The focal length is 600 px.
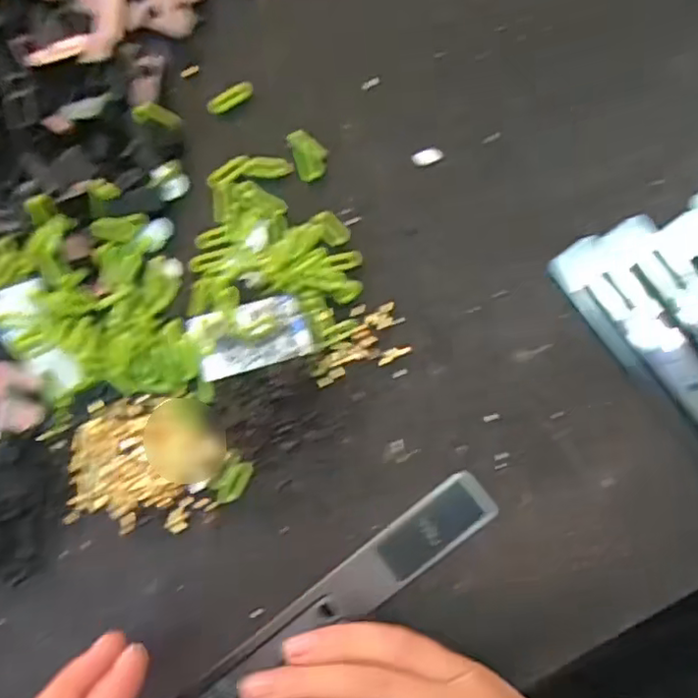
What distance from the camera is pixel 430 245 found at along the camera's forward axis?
0.304 meters

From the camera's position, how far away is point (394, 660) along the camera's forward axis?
0.697 feet

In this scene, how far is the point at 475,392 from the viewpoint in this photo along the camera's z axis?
28.7 cm

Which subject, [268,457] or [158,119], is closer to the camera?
[268,457]

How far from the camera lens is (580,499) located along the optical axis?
268 millimetres

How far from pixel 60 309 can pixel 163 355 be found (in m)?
0.051

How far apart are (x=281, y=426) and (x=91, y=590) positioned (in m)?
0.124

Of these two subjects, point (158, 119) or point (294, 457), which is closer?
point (294, 457)

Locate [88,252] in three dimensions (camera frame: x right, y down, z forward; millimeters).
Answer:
(-124, -45, 314)

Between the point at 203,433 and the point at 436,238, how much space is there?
0.148 meters

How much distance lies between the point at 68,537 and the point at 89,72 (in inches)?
9.04

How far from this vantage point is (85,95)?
0.325 metres

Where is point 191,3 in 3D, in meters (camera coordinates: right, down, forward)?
(-0.079, -0.175, 0.339)

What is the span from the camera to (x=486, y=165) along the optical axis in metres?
0.305

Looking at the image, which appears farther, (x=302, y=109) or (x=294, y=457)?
(x=302, y=109)

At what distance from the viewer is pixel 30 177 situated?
0.324 metres

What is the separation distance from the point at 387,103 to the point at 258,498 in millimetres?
208

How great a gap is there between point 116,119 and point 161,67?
0.120 feet

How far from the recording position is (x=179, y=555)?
29.4cm

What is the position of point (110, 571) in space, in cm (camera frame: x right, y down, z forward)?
(-11.6, 11.0, 29.9)

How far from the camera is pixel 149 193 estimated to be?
323 millimetres
